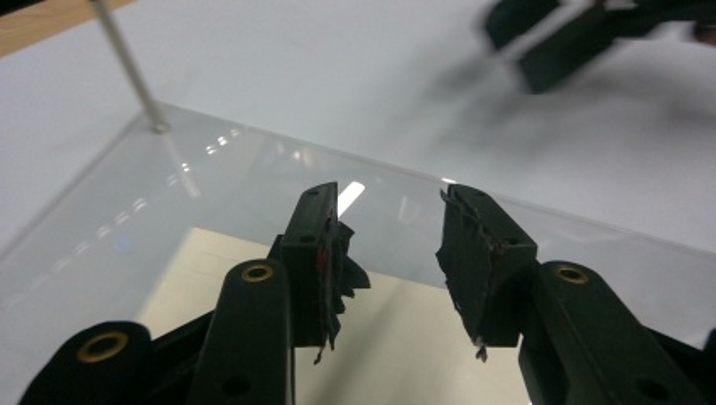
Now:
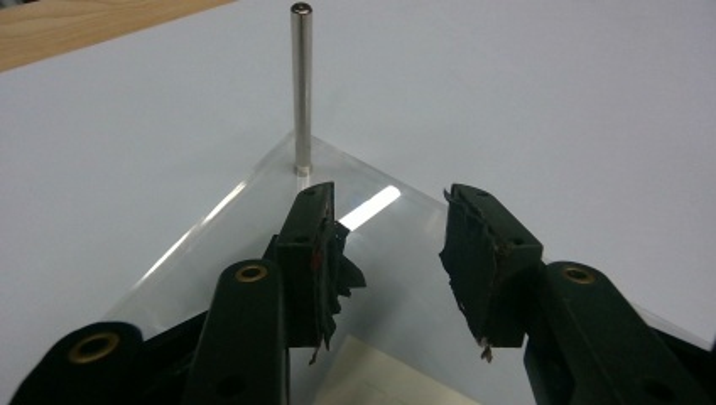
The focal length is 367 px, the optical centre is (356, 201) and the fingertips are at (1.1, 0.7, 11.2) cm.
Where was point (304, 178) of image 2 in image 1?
[163, 135]
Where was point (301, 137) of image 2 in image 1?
[144, 101]
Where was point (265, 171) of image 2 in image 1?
[130, 136]
